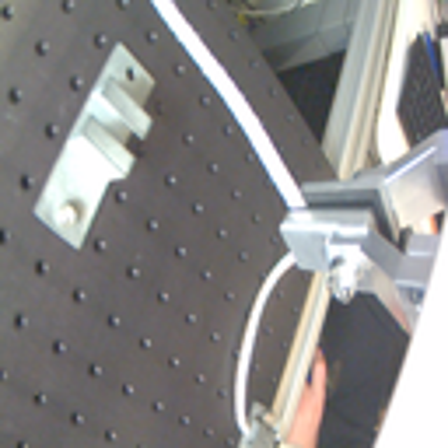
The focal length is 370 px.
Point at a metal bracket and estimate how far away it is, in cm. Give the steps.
Location: (96, 155)
Opposite edges: (71, 131), (134, 163)
Span in pixels = √((134 - 71)² + (163 - 131)²) = 71 px
True span ≈ 3.5 cm
Distance = focal length · true span / span in pixels = 370 · 3.5 / 71 = 18.2 cm
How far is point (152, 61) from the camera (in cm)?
22.8
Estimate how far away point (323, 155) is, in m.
0.344
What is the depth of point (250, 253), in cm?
28.9
